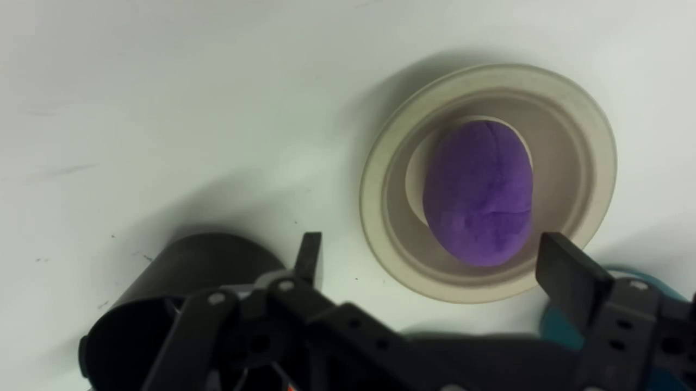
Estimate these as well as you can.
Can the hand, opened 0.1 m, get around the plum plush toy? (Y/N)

Y

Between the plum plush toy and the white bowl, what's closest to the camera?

the plum plush toy

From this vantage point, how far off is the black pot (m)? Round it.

around 0.24 m

